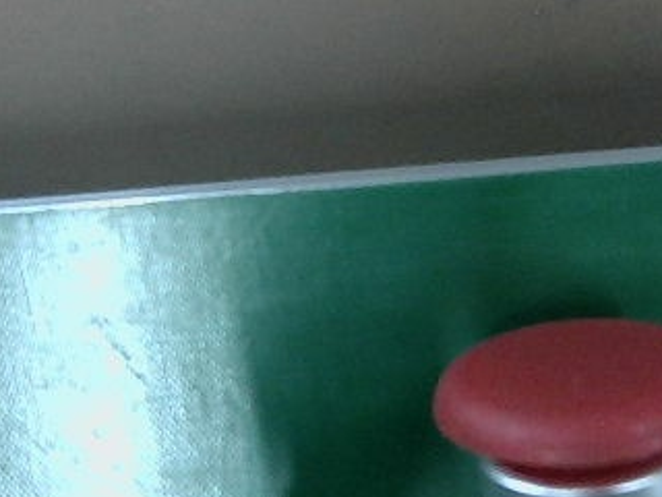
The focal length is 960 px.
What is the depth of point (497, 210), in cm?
14.4
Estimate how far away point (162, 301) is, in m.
0.147
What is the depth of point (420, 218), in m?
0.144
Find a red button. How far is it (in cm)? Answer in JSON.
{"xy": [590, 402], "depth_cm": 12.7}
